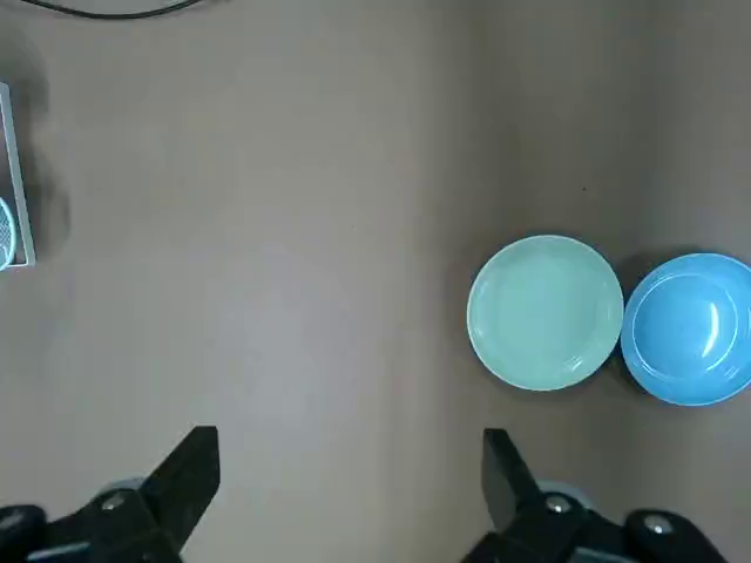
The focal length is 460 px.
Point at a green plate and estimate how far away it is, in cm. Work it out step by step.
Location: (546, 298)
Opposite edges: (467, 312), (622, 312)
Size in the image = 622 − 467 = 155 px
True size ≈ 19.7 cm
Distance = focal length × true size / size in the image = 460 × 19.7 / 155 = 58.5 cm
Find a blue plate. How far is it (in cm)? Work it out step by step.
Location: (687, 317)
Opposite edges: (685, 256), (685, 405)
Size in the image = 405 − 256 = 149 px
True size ≈ 19.4 cm
Distance = focal length × true size / size in the image = 460 × 19.4 / 149 = 59.9 cm
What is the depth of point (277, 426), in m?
0.621
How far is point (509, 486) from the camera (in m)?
0.108
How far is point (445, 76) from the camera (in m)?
0.577
